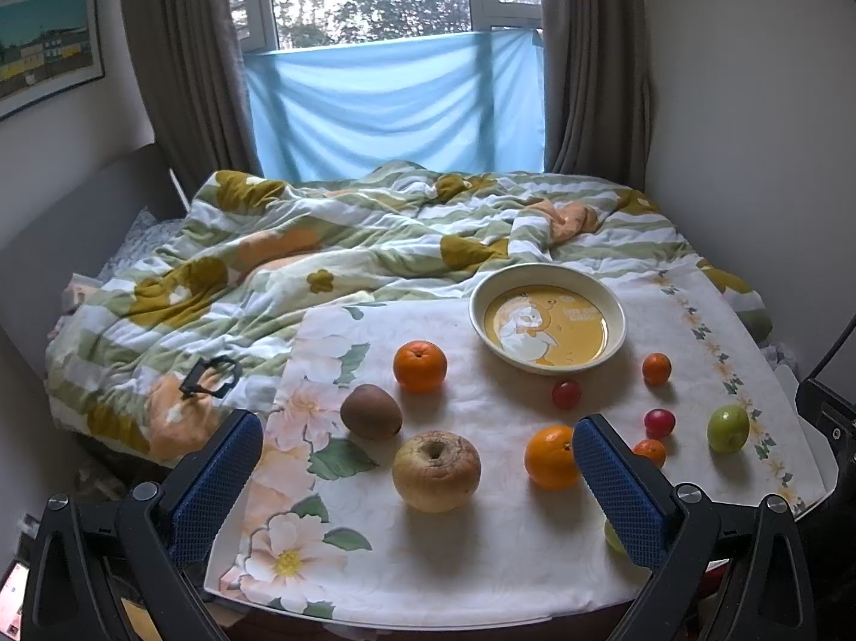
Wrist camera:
is the brown kiwi over 14 cm wide
Answer: no
Which one is closer to the lens, the cream bowl or the brown kiwi, in this image?
Answer: the brown kiwi
Could you check which is nearer to the camera, the small orange seen at (549, 459) or the black clip?
Answer: the small orange
